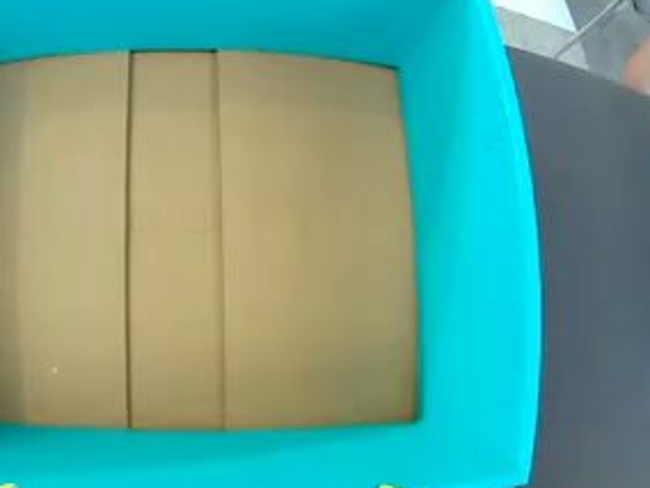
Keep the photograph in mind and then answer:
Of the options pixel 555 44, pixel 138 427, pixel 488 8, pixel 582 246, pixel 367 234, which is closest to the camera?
pixel 488 8

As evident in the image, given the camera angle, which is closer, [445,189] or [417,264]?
[445,189]

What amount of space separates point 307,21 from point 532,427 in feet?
0.952

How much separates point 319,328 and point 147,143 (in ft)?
0.589

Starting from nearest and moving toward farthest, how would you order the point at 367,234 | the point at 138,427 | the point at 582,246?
the point at 138,427 < the point at 367,234 < the point at 582,246

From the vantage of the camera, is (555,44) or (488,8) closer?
(488,8)

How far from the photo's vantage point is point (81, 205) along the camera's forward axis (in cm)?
30.6

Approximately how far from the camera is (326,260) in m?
0.347

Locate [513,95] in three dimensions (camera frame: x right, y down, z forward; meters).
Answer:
(0.109, -0.084, 0.251)

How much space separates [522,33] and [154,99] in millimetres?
1452

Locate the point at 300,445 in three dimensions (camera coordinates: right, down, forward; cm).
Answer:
(-1.1, 12.5, 28.5)

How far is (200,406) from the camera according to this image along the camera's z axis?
0.309 m

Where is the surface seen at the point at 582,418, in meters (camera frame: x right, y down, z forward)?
(0.262, 0.152, 0.405)

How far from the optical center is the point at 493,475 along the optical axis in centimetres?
22.2

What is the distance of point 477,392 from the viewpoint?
0.277 m

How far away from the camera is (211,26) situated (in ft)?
1.035

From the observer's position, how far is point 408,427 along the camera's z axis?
0.330 m

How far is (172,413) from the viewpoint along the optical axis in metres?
0.303

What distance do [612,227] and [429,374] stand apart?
27.1 cm

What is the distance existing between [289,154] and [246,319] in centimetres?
12.3

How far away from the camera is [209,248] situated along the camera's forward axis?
0.326 m

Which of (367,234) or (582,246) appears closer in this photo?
(367,234)

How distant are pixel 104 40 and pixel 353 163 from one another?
0.679 ft
